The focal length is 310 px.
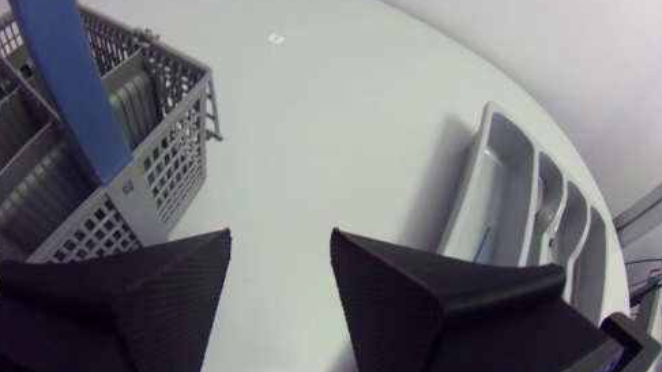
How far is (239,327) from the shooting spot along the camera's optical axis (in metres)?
0.197

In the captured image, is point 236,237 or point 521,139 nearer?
point 236,237

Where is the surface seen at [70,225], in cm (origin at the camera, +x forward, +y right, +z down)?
(9.1, -10.3, 1.9)

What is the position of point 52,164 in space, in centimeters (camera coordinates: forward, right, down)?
(11.7, -14.9, -0.8)

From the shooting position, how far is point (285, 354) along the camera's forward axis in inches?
7.81

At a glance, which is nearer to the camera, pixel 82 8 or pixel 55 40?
pixel 55 40

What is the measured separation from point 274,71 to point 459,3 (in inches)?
16.09

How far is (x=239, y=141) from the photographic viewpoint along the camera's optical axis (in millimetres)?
271

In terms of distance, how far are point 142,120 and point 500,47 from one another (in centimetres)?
62.8

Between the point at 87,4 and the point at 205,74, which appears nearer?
the point at 205,74

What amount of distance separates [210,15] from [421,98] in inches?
12.07

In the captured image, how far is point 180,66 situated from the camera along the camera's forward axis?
148 millimetres

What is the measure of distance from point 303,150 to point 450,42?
1.340 ft

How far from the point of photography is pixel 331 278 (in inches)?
9.34

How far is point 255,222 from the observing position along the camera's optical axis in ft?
0.786

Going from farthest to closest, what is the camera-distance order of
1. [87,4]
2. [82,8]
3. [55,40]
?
1. [87,4]
2. [82,8]
3. [55,40]

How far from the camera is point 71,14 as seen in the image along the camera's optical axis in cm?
5.0

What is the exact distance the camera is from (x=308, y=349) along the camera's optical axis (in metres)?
0.205

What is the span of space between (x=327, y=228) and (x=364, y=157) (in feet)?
0.287

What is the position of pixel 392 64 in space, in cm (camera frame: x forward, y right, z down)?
(40.5, 9.1, -16.6)

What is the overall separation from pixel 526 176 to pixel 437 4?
0.380 meters

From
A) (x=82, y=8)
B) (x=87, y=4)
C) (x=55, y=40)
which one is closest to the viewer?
(x=55, y=40)

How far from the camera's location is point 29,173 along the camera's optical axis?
0.104 metres
